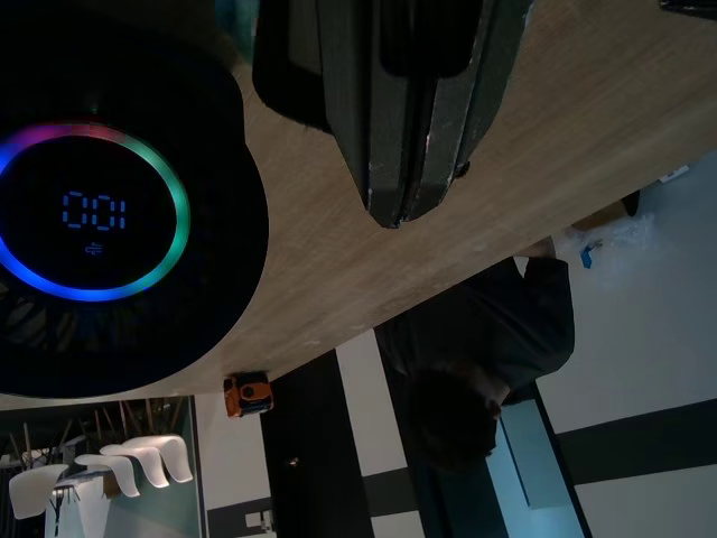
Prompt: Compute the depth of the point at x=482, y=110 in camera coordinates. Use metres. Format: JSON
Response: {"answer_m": 0.074}

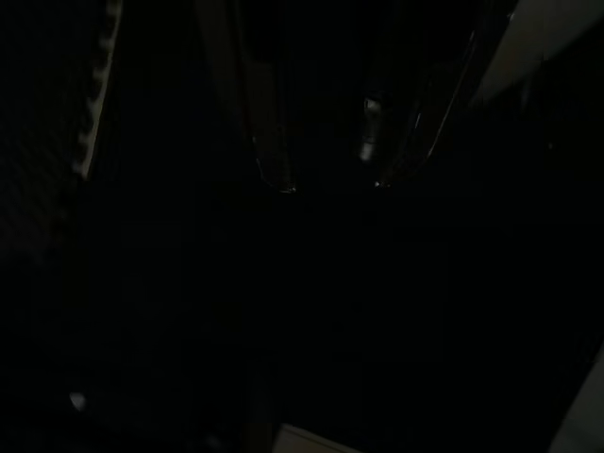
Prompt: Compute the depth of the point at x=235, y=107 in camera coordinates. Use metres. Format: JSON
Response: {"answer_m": 0.077}

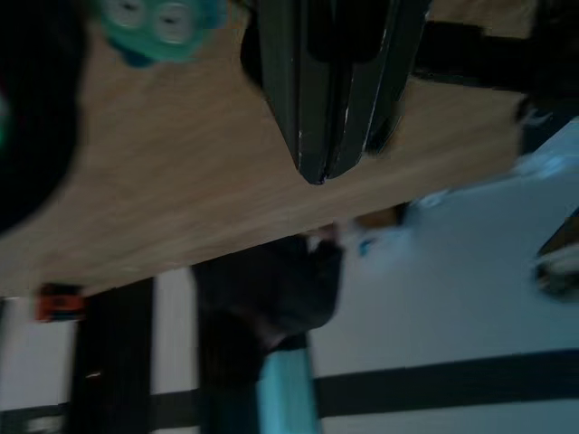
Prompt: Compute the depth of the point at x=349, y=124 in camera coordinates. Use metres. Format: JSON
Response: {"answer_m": 0.077}

